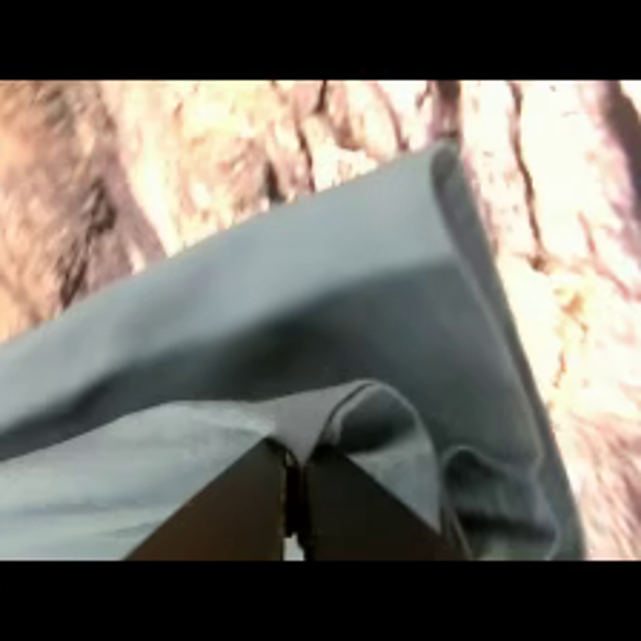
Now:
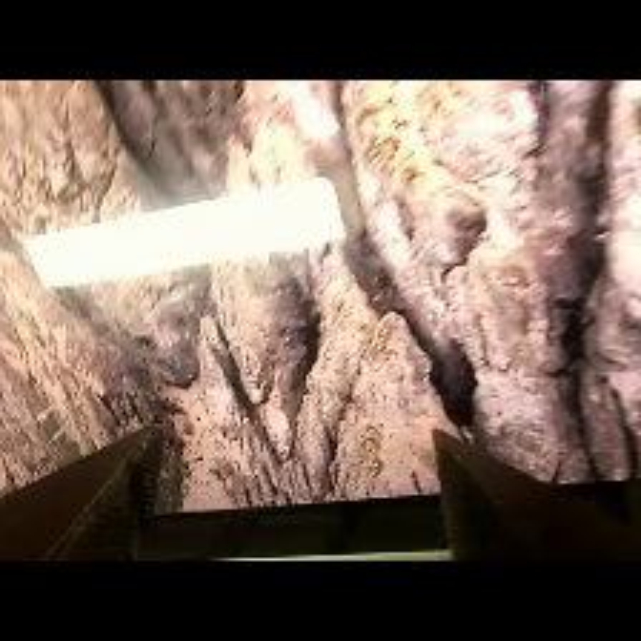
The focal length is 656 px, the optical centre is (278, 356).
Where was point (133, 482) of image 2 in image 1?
on the gripper
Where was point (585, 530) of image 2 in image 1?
on the gripper
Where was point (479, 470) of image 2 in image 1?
on the gripper
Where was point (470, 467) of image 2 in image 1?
on the gripper
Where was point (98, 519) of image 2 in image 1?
on the gripper
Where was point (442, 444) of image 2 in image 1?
on the gripper
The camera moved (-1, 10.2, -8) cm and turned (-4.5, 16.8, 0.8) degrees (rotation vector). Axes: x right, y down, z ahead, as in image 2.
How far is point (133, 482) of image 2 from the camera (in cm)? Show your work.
In image 1: it moves with the camera, so can't triangulate
Depth ≈ 14.5 cm
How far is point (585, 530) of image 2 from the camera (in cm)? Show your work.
In image 1: it moves with the camera, so can't triangulate
Depth ≈ 11.0 cm
